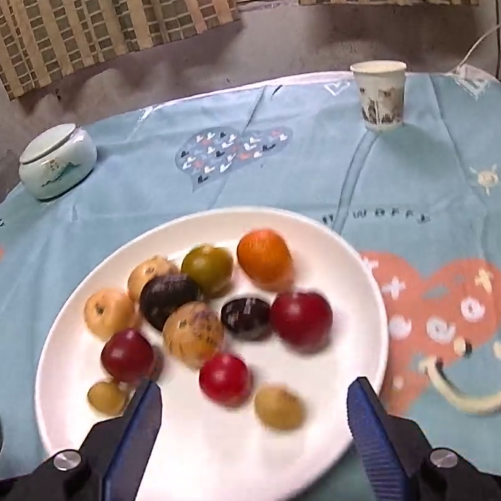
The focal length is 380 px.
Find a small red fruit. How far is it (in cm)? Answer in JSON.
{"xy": [225, 377], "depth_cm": 22.2}
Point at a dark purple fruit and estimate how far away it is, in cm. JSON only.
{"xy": [167, 296], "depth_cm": 25.8}
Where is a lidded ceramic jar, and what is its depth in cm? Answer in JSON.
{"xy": [58, 162], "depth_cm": 49.1}
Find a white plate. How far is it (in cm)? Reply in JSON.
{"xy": [211, 473], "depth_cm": 20.6}
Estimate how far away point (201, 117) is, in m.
0.578
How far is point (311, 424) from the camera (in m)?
0.212
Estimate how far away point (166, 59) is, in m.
1.003
